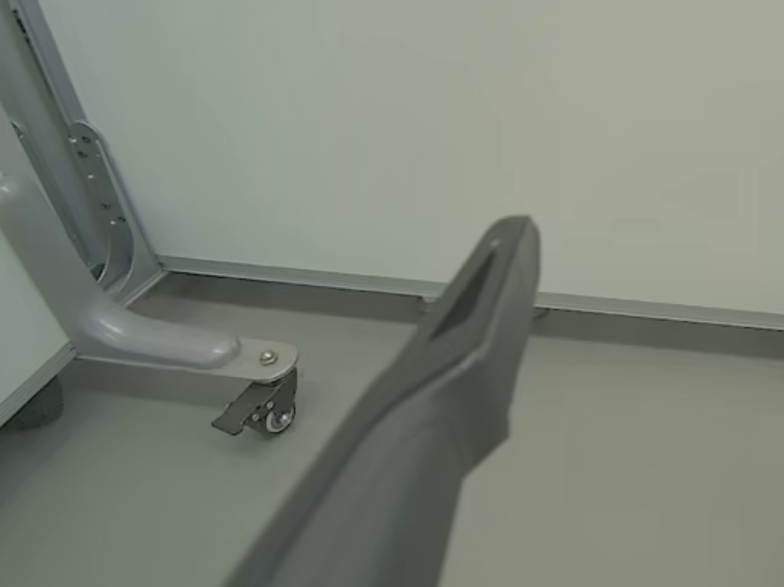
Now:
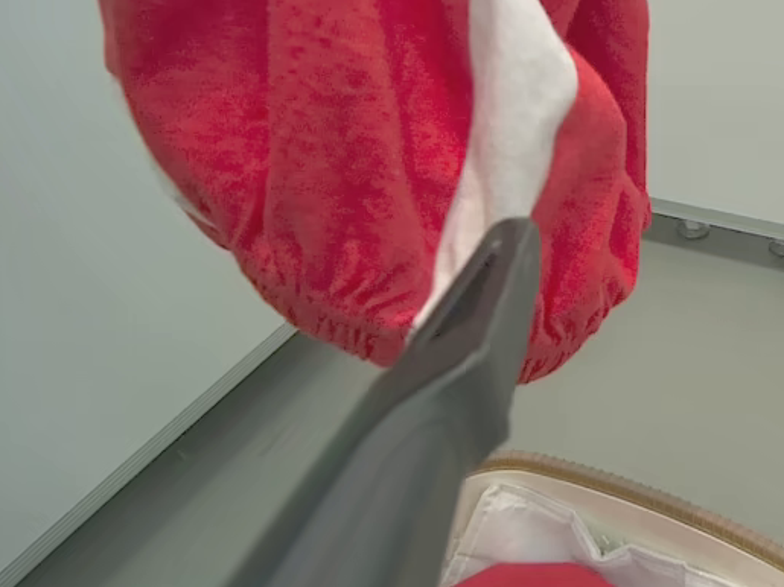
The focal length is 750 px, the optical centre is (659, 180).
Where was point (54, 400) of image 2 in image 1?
out of view
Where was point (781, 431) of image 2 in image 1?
[521, 511]
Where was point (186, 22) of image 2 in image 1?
out of view
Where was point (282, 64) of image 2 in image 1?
out of view
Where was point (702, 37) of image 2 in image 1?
[402, 105]
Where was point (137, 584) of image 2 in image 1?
out of view
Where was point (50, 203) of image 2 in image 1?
out of view
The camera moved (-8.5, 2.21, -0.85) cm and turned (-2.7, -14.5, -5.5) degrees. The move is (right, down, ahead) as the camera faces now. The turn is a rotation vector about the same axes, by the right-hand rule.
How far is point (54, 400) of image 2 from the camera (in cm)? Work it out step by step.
Match in image 1: out of view, so can't triangulate
Estimated depth: about 50.8 cm
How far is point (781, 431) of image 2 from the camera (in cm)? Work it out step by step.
Match in image 1: (521, 511)
Lens distortion: small
With the camera's turn undone = (521, 511) rotated by (2.7, 14.5, 5.5) degrees = (685, 459)
Shift in x = 685 - 781 = -96 px
Pixels from centre = 685 - 659 = 26 px
Depth = (focal length * move right - pixels from centre * move ahead) / shift = (750 * (-8.5) - 26 * (-0.85)) / (-96) = (-6375 - (-22.1)) / (-96) = -6352.9 / (-96) = 66.2 cm
